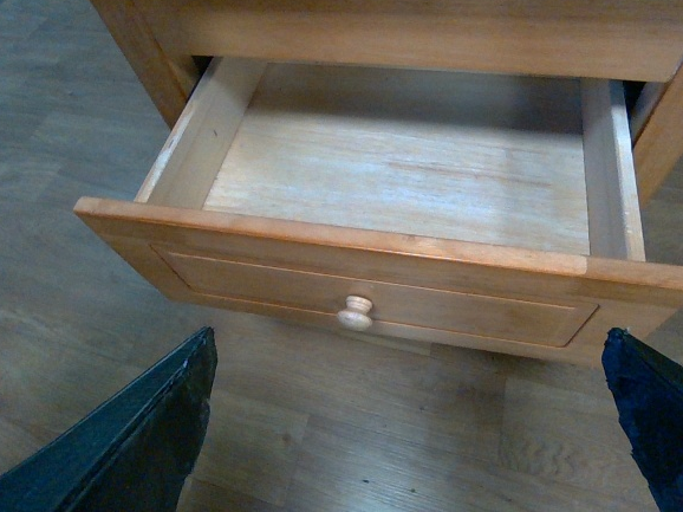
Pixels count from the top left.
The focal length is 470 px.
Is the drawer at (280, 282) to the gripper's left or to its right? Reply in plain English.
To grasp the drawer at (280, 282), the jaws have to slide left.
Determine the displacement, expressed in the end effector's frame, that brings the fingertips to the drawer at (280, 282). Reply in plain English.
The TCP reaches the drawer at (280, 282) after a tool-frame translation of 66 millimetres left, 126 millimetres down and 194 millimetres forward.
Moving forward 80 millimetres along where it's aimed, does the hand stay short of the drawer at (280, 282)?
yes
